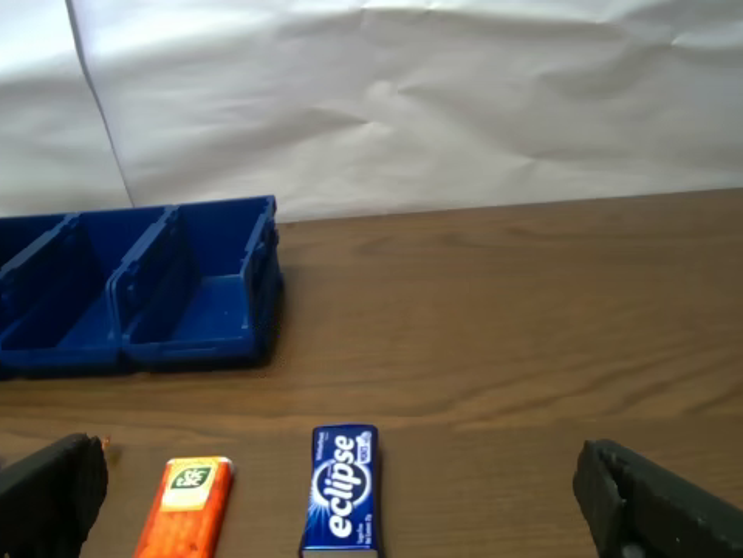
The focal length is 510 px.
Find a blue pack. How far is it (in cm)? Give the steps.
Location: (342, 512)
Edges: (310, 491), (376, 491)
Span in pixels = 376 - 310 = 66 px
Real span: about 3.5 cm
Depth = focal length * real span / span in pixels = 510 * 3.5 / 66 = 27.0 cm
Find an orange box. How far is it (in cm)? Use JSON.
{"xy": [184, 520], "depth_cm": 26.5}
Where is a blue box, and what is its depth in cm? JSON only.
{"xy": [136, 287], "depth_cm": 39.1}
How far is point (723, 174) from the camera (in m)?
0.592
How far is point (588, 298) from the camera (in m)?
0.433
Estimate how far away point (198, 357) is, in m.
0.376
